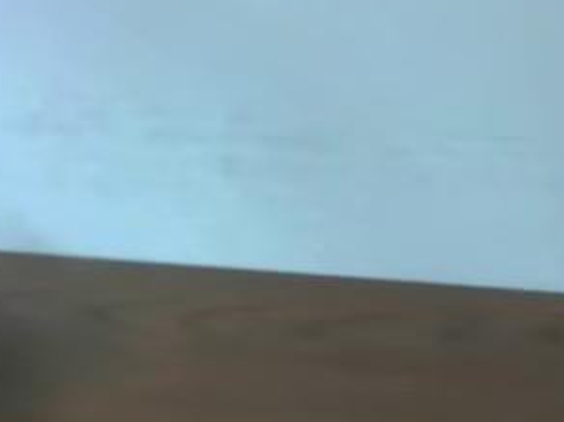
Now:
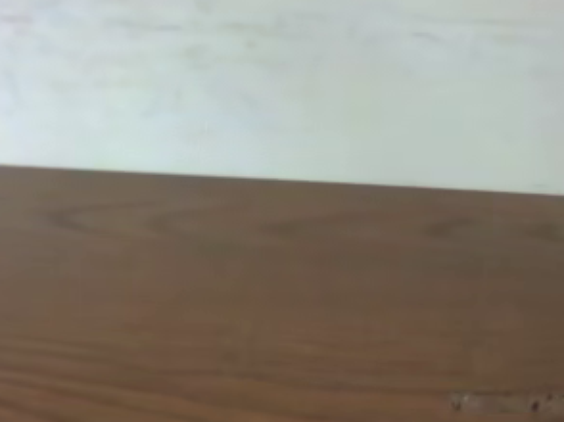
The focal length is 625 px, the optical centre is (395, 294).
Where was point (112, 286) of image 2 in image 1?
[144, 390]
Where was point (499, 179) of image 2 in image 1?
[510, 276]
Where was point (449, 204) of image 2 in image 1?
[462, 301]
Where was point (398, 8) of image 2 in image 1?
[417, 123]
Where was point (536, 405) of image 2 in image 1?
out of view
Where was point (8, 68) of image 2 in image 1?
[51, 165]
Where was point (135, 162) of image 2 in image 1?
[164, 251]
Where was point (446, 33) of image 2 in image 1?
[462, 145]
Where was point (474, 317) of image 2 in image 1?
out of view
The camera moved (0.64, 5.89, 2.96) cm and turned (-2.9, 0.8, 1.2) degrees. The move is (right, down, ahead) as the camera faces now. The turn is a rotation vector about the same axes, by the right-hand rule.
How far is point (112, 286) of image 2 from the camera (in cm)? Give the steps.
In image 1: (144, 390)
Lens distortion: small
Without the rotation = (144, 390) rotated by (2.9, -0.8, -1.2) degrees = (137, 364)
Disparity in y = 364 − 286 = 78 px
Pixels from centre = 364 − 294 = 70 px
Depth = (focal length × move down − pixels from centre × move ahead) / disparity = (625 × 5.89 − 70 × 2.96) / 78 = (3681.25 − 207.2) / 78 = 3474.05 / 78 = 44.5 cm
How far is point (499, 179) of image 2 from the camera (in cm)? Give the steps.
In image 1: (510, 276)
Lens distortion: small
Without the rotation = (510, 276) rotated by (2.9, -0.8, -1.2) degrees = (501, 242)
Disparity in y = 242 − 179 = 63 px
Pixels from centre = 242 − 294 = -52 px
Depth = (focal length × move down − pixels from centre × move ahead) / disparity = (625 × 5.89 − (-52) × 2.96) / 63 = (3681.25 − (-153.92)) / 63 = 3835.17 / 63 = 60.9 cm
